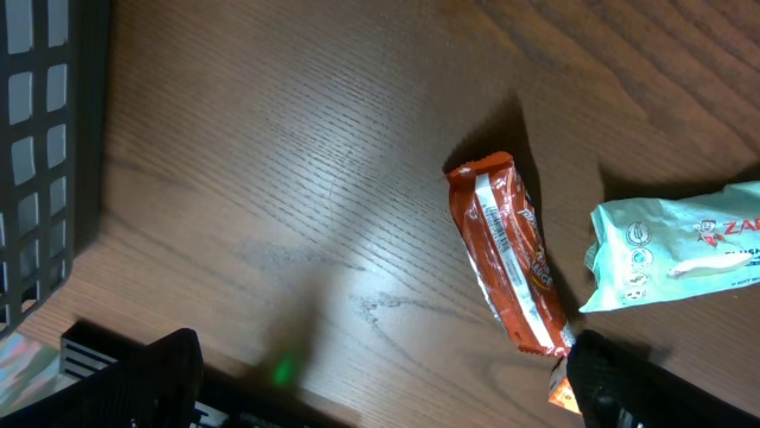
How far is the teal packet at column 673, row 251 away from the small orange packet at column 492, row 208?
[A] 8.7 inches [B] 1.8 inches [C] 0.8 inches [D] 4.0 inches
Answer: D
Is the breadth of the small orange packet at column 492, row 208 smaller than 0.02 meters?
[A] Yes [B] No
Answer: B
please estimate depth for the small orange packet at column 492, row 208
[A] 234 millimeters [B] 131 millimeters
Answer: A
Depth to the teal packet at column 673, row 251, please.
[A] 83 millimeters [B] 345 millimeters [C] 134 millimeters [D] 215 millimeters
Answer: D
